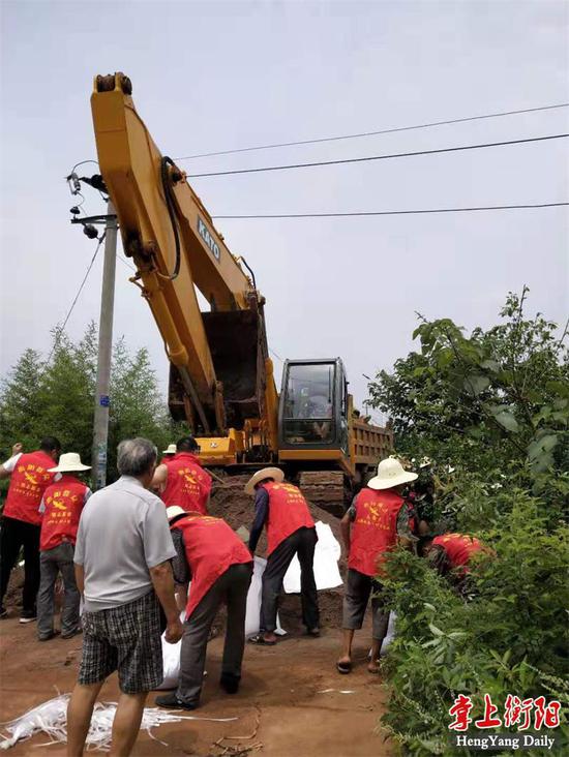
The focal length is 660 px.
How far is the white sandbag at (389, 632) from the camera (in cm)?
479.7
